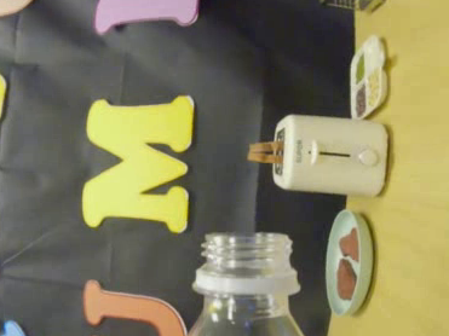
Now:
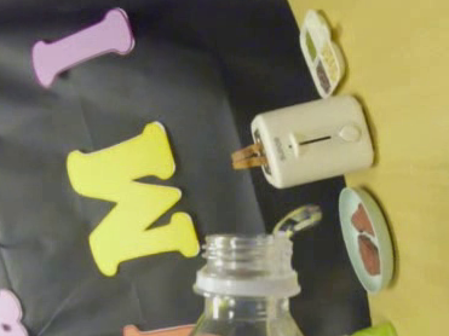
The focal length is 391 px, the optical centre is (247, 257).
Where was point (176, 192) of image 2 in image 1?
[182, 167]
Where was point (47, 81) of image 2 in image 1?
[102, 29]
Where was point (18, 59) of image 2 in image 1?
[84, 2]
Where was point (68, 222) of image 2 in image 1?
[70, 164]
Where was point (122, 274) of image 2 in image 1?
[104, 229]
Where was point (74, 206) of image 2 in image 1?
[81, 150]
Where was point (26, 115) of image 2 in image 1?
[69, 54]
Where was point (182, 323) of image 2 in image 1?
[147, 294]
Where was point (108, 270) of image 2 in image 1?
[92, 220]
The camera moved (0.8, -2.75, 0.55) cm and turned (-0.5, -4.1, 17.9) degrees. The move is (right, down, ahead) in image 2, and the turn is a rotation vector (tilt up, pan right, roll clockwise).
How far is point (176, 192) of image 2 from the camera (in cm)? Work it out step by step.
Same point in image 1: (182, 167)
Lens distortion: too large to triangulate
Depth by eye ≈ 87.1 cm
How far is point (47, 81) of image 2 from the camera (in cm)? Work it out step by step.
Same point in image 1: (102, 29)
Lens distortion: too large to triangulate
Depth by eye ≈ 80.5 cm
